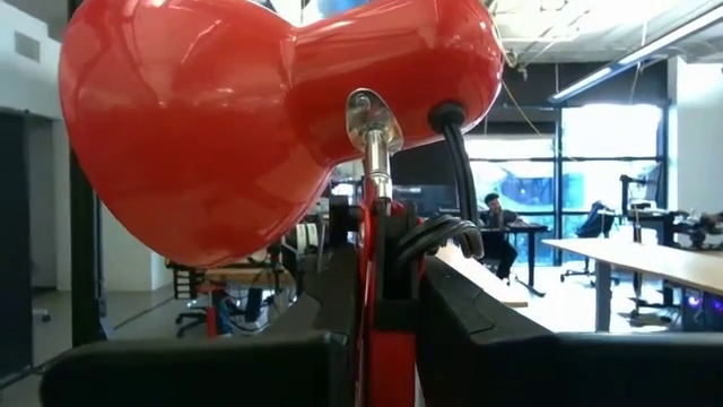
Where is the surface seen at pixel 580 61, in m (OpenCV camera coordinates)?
(2.730, -1.769, 4.510)

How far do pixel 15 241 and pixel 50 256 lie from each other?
1556 mm

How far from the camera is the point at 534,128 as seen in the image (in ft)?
14.908

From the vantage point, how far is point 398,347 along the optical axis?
0.271 feet

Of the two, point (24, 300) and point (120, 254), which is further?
point (120, 254)

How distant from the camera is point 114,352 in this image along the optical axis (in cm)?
3.4

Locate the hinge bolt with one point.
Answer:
(362, 101)

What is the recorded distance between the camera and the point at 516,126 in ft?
14.959

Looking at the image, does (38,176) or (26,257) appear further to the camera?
(38,176)

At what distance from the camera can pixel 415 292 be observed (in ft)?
0.276

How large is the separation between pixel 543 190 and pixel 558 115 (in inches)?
38.51

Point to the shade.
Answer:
[282,124]

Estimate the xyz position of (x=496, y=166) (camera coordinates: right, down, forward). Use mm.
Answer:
(1669, -455, 4498)

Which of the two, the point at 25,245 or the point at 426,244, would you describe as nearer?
the point at 426,244

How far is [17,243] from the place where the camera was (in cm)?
249.1

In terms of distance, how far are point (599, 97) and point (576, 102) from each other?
290 mm

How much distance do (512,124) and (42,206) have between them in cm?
529.8

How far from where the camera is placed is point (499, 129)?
14.983ft

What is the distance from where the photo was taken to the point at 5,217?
243.1 centimetres
